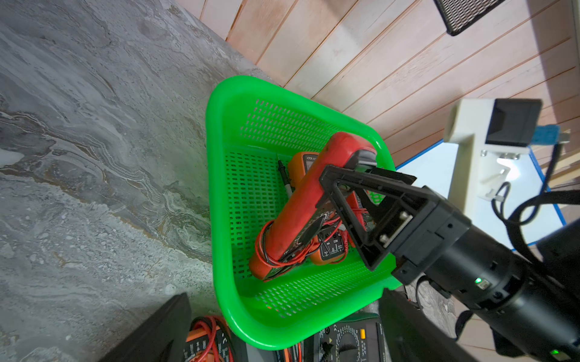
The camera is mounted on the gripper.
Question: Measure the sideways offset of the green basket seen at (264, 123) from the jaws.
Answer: left: 2.8 centimetres

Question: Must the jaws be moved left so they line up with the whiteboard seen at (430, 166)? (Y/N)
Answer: N

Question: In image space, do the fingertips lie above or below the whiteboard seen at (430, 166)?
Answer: below

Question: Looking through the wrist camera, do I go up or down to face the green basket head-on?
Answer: up

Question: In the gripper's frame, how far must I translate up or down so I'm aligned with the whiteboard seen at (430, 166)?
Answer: down: 6.2 centimetres

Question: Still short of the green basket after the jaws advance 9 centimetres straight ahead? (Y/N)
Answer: Y

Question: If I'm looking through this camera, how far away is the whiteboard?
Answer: around 40.0 centimetres

